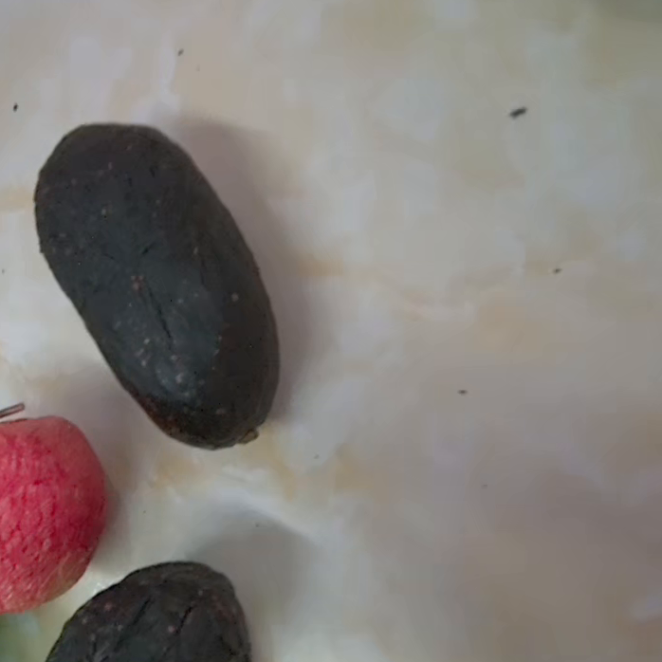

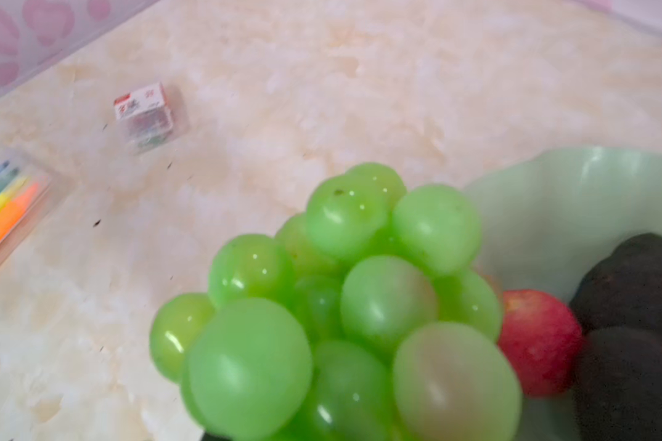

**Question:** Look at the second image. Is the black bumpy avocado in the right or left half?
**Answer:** right

